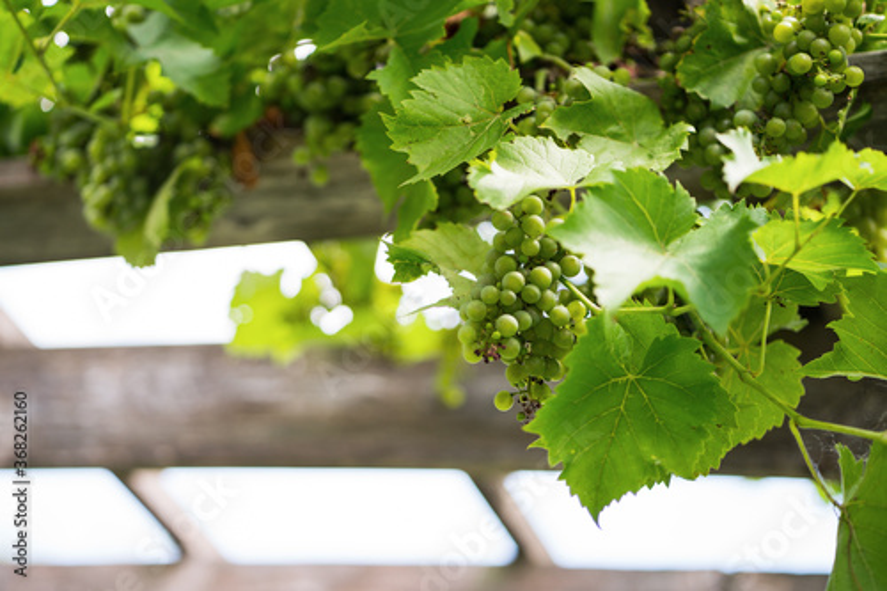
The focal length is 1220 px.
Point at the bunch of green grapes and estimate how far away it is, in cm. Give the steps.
Pixel: (524, 307)
Edge pixels: (522, 421), (527, 197)
Apparent size = sqrt((527 - 522)^2 + (421 - 197)^2) = 224 px
Physical size: about 14.7 cm
Depth = focal length * physical size / apparent size = 1220 * 14.7 / 224 = 80.1 cm
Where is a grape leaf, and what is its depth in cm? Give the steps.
Pixel: (662, 245)
Edge pixels: (572, 213), (754, 277)
Apparent size = sqrt((754 - 572)^2 + (277 - 213)^2) = 193 px
Physical size: about 11.4 cm
Depth = focal length * physical size / apparent size = 1220 * 11.4 / 193 = 72.1 cm
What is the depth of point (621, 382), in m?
0.786
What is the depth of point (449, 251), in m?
0.860
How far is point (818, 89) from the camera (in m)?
0.884
